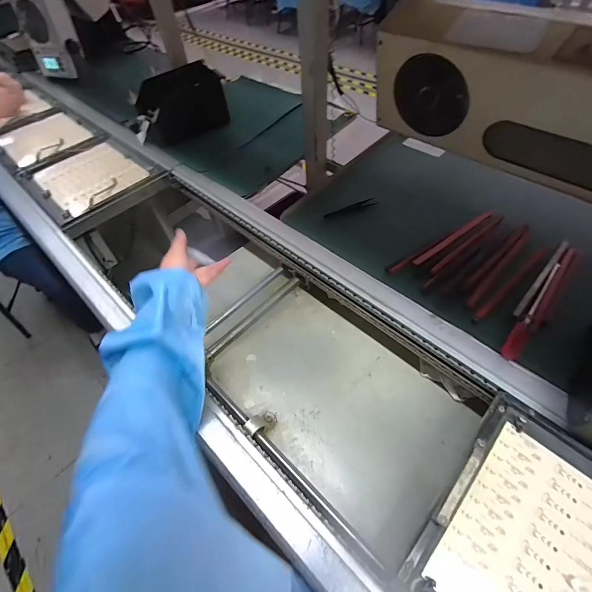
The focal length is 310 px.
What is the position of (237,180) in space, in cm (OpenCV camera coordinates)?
(-14.0, -27.6, 74.8)

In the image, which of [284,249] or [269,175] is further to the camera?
[269,175]

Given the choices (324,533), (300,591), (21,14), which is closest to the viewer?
(300,591)

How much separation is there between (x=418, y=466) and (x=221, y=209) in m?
0.615

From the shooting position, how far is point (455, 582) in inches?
12.65

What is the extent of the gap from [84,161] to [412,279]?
0.897m

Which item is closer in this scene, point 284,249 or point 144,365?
point 144,365

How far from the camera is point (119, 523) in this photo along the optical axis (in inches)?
8.54

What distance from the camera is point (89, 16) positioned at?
1080 mm

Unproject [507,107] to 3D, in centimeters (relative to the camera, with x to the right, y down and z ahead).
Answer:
(27.1, -24.2, 40.3)

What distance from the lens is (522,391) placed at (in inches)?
16.60

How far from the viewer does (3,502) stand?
1.085 m

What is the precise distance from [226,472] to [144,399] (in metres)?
0.143

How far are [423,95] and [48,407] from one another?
1656 mm

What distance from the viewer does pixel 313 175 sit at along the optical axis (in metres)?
0.781

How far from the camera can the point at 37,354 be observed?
53.33 inches

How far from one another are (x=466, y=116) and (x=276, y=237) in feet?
1.196

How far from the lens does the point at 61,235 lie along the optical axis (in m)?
0.670

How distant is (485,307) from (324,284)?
264mm

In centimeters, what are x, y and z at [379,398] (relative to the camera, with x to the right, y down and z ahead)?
(14.1, 17.5, 53.3)

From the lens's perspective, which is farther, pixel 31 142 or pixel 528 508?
pixel 31 142

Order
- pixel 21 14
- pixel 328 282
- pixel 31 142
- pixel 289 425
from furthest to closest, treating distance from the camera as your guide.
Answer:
pixel 21 14, pixel 31 142, pixel 328 282, pixel 289 425

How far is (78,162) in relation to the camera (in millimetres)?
846
